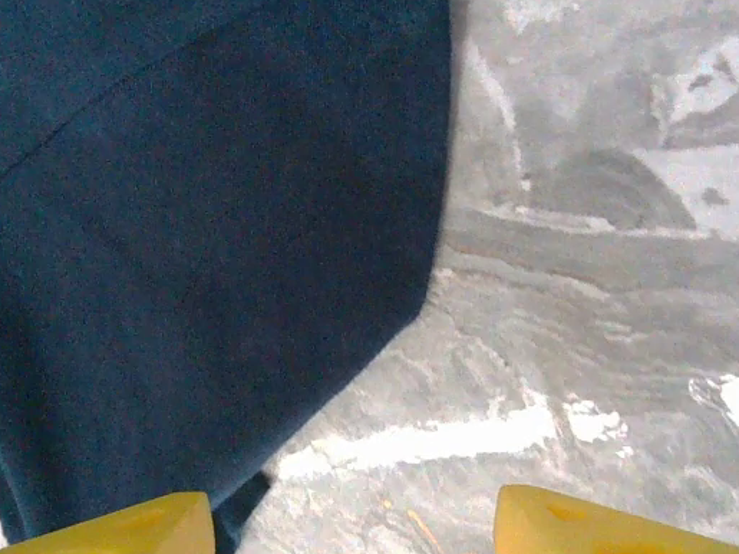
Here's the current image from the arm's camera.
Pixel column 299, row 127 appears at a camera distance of 12 centimeters.
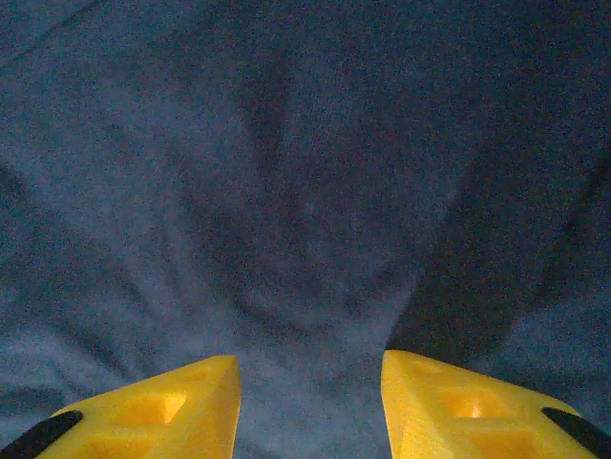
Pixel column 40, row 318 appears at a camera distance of 15 centimeters.
